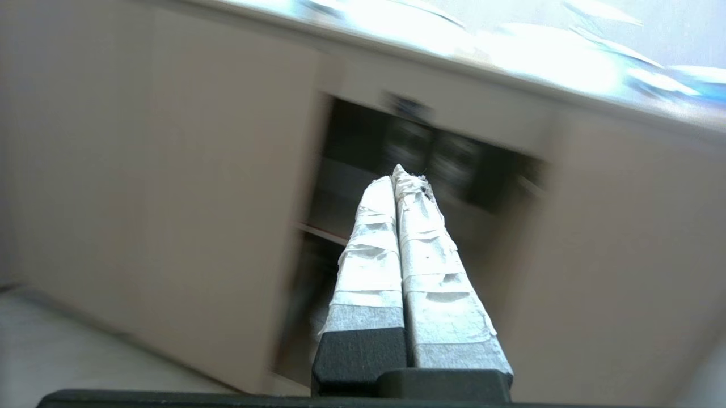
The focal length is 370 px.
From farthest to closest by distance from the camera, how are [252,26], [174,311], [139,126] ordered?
[174,311]
[139,126]
[252,26]

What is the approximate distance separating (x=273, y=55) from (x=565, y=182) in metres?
0.535

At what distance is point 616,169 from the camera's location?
0.550 meters

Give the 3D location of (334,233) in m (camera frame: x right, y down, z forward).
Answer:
(-0.073, 0.066, 0.862)

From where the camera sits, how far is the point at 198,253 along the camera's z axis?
2.720 ft

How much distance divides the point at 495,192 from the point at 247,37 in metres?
0.713

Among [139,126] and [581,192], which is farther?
[139,126]

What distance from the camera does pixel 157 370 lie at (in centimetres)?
96.4

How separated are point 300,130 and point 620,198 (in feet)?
1.775

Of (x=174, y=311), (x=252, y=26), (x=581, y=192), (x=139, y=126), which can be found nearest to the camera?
(x=581, y=192)

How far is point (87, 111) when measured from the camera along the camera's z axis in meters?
0.792

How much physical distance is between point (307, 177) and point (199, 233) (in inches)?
12.02

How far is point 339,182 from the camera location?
1.123m

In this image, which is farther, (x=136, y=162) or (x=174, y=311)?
(x=174, y=311)

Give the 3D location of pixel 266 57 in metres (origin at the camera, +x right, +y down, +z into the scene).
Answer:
(-0.178, -0.265, 0.648)

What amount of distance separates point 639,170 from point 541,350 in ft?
1.118

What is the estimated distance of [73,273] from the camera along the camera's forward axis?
97.3 centimetres

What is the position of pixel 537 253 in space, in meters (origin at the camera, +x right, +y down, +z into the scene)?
(0.290, 0.080, 0.613)

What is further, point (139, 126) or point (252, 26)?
point (139, 126)

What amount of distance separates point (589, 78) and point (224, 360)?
1086 mm

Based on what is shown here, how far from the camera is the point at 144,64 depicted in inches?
28.27

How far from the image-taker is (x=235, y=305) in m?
0.846

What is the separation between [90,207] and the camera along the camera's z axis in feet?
2.883
